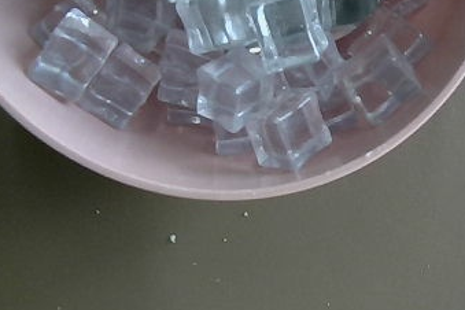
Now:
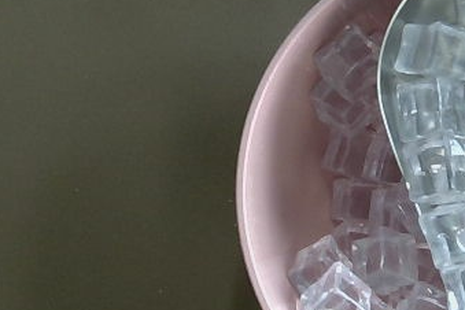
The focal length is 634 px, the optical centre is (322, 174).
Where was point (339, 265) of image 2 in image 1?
[73, 11]
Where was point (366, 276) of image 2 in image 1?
[119, 28]
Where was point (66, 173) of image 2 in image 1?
out of view
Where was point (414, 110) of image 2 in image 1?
out of view
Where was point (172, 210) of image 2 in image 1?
out of view
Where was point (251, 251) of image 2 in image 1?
out of view
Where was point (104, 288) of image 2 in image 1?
out of view
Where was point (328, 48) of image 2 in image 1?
out of view
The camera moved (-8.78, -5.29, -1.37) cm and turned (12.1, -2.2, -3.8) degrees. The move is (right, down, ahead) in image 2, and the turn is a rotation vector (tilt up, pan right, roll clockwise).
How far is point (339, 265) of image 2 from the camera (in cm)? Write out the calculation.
In image 1: (73, 11)
Lens distortion: small
Corrected for the turn = (73, 11) rotated by (-12.1, 2.2, 3.8) degrees = (115, 135)
Disparity in x = 115 − 339 = -224 px
Pixels from centre = 115 − 322 = -207 px
Depth = (focal length × move right − pixels from centre × move ahead) ÷ disparity = (634 × (-8.78) − (-207) × (-1.37)) ÷ (-224) = (-5566.52 − 283.59) ÷ (-224) = -5850.11 ÷ (-224) = 26.1 cm
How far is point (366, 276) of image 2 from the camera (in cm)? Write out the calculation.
In image 1: (119, 28)
Lens distortion: small
Corrected for the turn = (119, 28) rotated by (-12.1, 2.2, 3.8) degrees = (156, 153)
Disparity in x = 156 − 366 = -210 px
Pixels from centre = 156 − 322 = -166 px
Depth = (focal length × move right − pixels from centre × move ahead) ÷ disparity = (634 × (-8.78) − (-166) × (-1.37)) ÷ (-210) = (-5566.52 − 227.42) ÷ (-210) = -5793.94 ÷ (-210) = 27.6 cm
